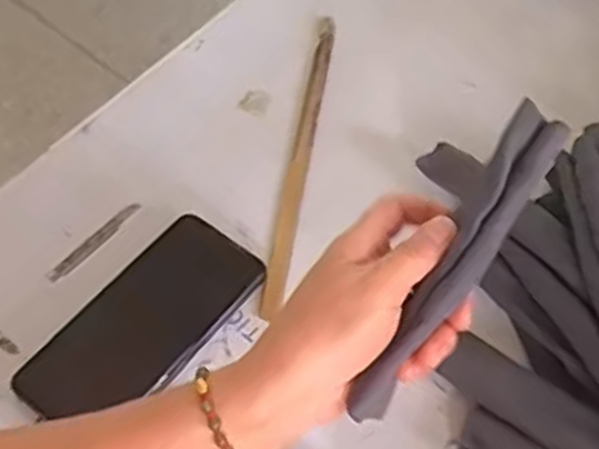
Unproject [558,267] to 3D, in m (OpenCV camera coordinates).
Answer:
(0.157, 0.026, 0.493)

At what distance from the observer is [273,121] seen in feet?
2.09

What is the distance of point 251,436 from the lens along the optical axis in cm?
38.1

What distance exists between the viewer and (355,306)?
1.268 ft

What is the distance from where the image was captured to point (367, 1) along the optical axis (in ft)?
2.22

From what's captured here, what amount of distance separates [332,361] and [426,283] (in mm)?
65

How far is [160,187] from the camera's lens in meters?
0.61

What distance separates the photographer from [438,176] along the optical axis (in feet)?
1.88

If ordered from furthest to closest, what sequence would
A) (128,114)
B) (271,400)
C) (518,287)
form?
(128,114)
(518,287)
(271,400)

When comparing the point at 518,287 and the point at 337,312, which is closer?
the point at 337,312

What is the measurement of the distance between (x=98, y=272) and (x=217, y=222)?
0.294ft

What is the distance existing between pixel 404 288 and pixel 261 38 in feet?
1.10

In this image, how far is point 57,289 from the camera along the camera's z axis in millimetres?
576

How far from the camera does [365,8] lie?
674 mm

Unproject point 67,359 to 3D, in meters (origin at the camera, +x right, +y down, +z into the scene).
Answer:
(-0.152, 0.089, 0.547)

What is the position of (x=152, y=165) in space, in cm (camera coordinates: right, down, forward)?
(-10.9, -4.4, 61.6)

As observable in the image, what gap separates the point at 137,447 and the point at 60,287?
23.3cm

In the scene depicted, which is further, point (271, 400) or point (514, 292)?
point (514, 292)

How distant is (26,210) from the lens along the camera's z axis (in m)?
0.60

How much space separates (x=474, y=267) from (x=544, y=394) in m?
0.12

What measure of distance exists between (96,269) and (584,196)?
0.33m

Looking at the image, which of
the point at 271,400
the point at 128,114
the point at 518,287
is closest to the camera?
the point at 271,400

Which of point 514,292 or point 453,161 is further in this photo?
point 453,161
